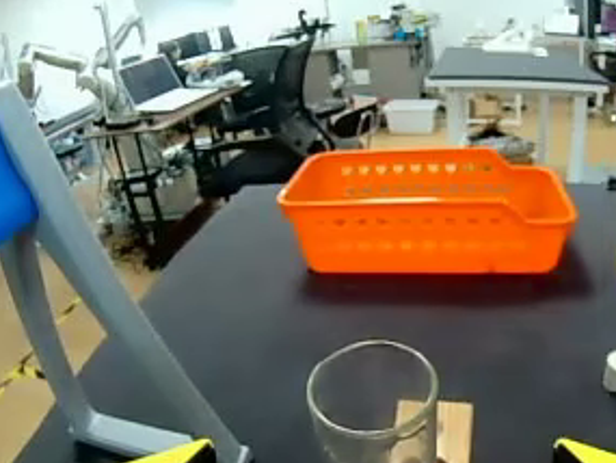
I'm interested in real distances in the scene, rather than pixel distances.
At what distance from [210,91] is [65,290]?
1.29m

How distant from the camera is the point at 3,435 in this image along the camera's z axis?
1346mm

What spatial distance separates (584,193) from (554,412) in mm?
409

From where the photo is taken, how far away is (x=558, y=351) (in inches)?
12.72

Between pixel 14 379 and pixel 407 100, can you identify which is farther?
pixel 407 100

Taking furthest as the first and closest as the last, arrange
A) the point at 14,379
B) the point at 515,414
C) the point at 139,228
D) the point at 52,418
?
the point at 139,228, the point at 14,379, the point at 52,418, the point at 515,414

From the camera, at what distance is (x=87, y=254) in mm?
216

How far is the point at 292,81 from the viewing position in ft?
5.94

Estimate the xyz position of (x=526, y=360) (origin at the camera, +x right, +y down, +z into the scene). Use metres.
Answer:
(0.172, 0.101, 0.324)

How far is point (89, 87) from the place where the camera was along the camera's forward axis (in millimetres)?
2415

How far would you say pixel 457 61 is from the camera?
1969mm

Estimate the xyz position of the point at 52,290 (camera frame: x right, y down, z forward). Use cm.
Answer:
(-144.7, 28.9, 228.3)

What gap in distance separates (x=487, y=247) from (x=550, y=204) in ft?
0.39

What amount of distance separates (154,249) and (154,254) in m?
0.02

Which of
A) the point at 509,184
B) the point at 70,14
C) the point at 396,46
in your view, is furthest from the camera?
the point at 70,14

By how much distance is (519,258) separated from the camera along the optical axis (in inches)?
16.26

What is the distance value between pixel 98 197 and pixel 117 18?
3.45 meters

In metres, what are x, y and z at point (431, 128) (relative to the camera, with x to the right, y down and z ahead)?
(0.977, -0.850, 3.576)

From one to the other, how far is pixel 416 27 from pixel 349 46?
0.62 m

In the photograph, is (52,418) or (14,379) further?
(14,379)

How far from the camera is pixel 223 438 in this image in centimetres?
27.2

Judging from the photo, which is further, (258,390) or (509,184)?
(509,184)

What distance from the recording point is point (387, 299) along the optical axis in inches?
16.86
